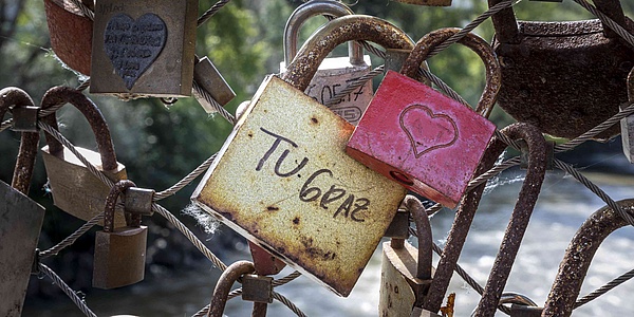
the pink padlock seen at (426, 126) - width: 39 mm.
the rusty padlock seen at (304, 170) depth: 412 mm.
the rusty padlock seen at (304, 170) real width: 63 mm.
